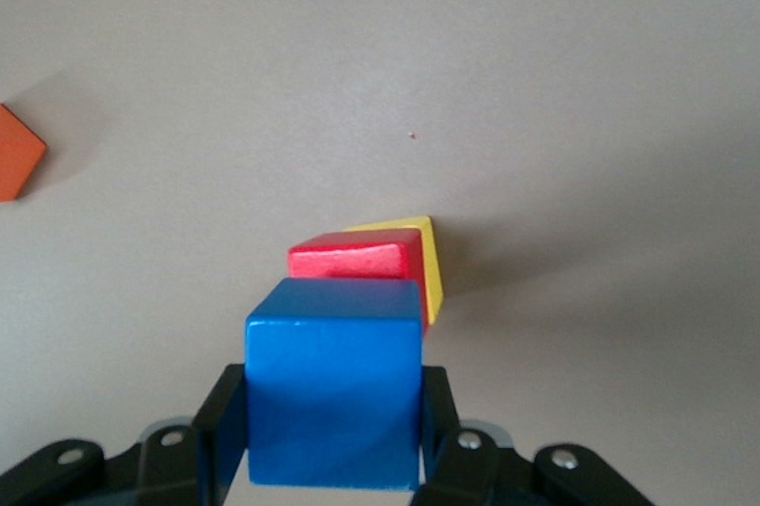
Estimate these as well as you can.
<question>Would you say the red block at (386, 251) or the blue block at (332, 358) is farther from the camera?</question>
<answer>Probably the red block.</answer>
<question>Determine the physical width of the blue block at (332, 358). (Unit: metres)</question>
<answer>Around 0.048 metres across.</answer>
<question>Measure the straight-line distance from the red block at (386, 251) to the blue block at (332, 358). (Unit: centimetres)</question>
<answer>About 5.5 centimetres.</answer>
